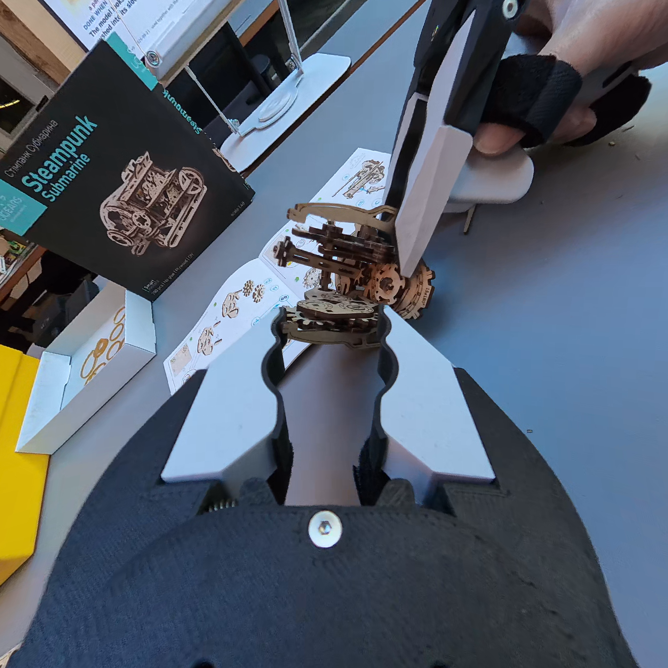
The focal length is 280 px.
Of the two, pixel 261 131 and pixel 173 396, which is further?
pixel 261 131

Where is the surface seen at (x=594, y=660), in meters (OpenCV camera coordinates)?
(0.036, 0.045, 0.038)

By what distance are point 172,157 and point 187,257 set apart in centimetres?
11.2

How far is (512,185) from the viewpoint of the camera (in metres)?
0.14

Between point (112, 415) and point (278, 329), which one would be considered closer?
point (278, 329)

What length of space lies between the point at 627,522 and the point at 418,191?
0.15 m

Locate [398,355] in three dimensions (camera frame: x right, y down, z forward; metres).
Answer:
(0.023, 0.008, 0.098)

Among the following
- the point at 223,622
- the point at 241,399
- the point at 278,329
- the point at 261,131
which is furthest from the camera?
the point at 261,131

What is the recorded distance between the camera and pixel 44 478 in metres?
0.32

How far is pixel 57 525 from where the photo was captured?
271mm

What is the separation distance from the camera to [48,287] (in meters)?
1.63

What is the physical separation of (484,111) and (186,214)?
1.056 ft

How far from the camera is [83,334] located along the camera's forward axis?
0.43 meters

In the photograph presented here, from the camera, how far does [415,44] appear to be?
0.32 meters

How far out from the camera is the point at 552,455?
0.386 feet

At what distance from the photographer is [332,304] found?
0.472ft

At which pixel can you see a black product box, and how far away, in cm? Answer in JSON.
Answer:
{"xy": [119, 173], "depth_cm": 27.9}

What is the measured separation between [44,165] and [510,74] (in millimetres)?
362
